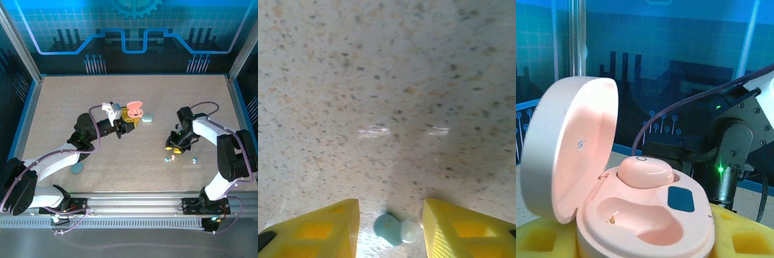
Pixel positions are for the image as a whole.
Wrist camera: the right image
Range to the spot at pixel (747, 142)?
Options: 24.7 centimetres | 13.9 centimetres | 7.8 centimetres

24.7 centimetres

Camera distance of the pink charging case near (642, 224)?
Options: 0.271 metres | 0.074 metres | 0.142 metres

0.074 metres

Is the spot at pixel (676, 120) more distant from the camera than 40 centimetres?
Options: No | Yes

Yes

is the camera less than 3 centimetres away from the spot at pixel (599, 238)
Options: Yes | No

No

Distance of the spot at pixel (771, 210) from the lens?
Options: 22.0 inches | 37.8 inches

22.0 inches

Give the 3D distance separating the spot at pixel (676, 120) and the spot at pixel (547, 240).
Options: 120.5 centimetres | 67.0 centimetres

67.0 centimetres

